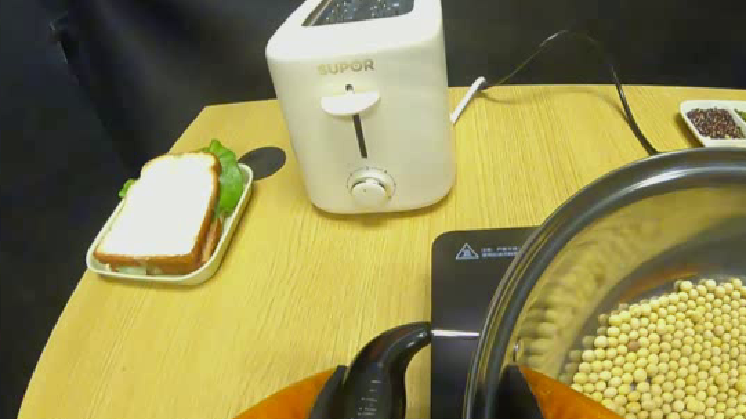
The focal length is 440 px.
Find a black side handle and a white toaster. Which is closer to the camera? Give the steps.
Black side handle: at (372, 390), depth ≈ 12.0 cm
White toaster: at (354, 51), depth ≈ 24.1 cm
Comparison: 12.0 < 24.1
Closer: black side handle
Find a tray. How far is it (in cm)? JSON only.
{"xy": [96, 266], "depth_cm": 26.0}
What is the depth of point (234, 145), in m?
0.421
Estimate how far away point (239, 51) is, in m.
0.487
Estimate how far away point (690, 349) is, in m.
0.178
